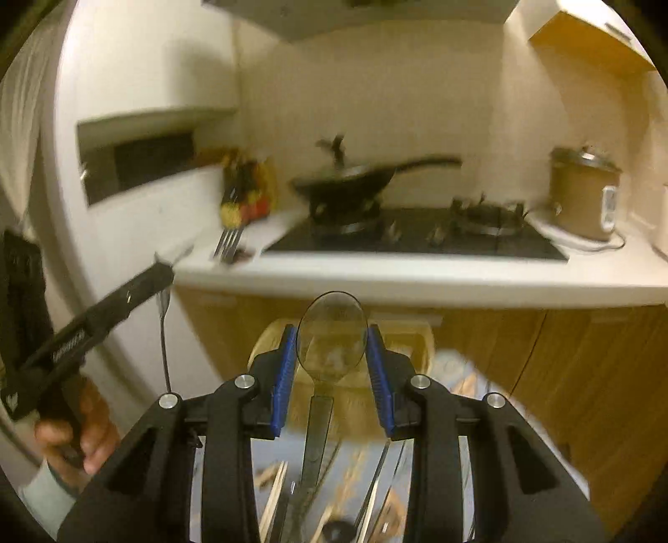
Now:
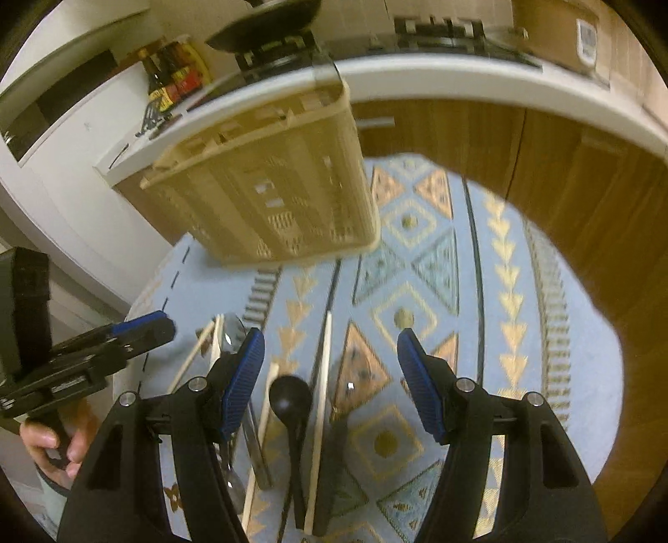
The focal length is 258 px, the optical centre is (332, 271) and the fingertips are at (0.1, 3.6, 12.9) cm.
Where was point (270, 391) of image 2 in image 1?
[323, 529]
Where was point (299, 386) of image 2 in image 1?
[347, 527]
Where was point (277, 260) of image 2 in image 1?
[340, 434]
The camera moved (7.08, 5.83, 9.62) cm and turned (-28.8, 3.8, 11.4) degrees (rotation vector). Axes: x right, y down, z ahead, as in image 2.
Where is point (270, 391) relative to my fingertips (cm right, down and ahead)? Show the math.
Match in image 1: (323, 529)
Lens distortion: too large to triangulate
Depth ≈ 18.2 cm
Right of the camera ≈ -4.9 cm
Down from the camera ≈ 9.3 cm
From the fingertips = (right, down, depth) − fingertips = (-4.9, 9.3, 18.2) − (0.1, 3.6, 12.9) = (-5.0, 5.7, 5.3) cm
Between the fingers? no
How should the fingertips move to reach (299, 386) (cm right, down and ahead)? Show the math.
Match in image 1: (347, 527)
Lens distortion: too large to triangulate
Depth ≈ 17.9 cm
Right of the camera ≈ -2.5 cm
Down from the camera ≈ 8.7 cm
From the fingertips = (right, down, depth) − fingertips = (-2.5, 8.7, 17.9) − (0.1, 3.6, 12.9) = (-2.6, 5.1, 5.0) cm
Between the fingers? no
